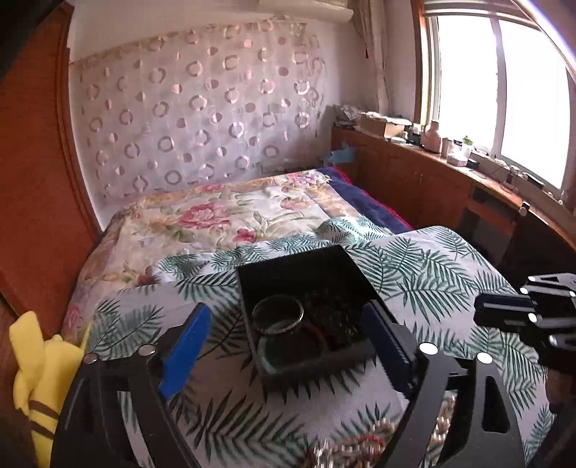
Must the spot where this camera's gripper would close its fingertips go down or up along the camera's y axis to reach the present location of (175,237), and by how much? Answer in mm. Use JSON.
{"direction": "up", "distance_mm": 69}

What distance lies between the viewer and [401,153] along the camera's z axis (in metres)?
1.330

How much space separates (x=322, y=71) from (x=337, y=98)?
12.72 inches

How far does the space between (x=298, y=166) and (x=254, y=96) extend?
2.697 ft

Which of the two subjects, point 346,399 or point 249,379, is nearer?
point 346,399

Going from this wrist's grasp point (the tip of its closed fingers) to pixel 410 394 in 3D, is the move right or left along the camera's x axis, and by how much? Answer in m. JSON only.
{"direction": "right", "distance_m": 0.041}

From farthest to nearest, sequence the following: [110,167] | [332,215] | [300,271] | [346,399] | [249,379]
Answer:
[110,167] > [332,215] > [300,271] > [249,379] > [346,399]

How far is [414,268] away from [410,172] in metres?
1.326

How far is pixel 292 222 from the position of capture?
0.946 metres

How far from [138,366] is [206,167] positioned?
2.025 meters

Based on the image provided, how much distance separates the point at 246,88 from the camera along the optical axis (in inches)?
59.85

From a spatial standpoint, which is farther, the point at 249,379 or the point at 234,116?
the point at 234,116

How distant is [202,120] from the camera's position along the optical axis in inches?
61.46

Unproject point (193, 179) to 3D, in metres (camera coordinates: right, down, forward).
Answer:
(-0.855, -0.597, 1.829)

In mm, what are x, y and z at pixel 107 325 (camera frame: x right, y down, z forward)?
(-253, 114, 218)

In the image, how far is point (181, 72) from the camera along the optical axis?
1.234 metres

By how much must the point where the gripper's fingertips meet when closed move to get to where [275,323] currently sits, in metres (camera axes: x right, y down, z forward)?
(-0.013, 0.052, 0.102)

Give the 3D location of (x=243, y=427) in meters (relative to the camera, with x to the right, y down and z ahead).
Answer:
(-0.040, 0.164, 0.146)

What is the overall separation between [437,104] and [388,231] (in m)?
1.526

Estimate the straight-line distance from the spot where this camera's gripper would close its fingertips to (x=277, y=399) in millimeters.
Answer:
117

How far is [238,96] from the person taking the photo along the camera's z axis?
1.549m

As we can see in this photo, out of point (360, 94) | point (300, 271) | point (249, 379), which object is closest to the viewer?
point (249, 379)

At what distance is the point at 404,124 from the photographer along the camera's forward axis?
1.427 meters

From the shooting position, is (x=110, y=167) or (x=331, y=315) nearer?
(x=331, y=315)

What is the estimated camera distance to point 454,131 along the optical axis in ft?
3.986

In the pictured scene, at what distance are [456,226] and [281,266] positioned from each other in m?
1.338

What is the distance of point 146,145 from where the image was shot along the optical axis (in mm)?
1474
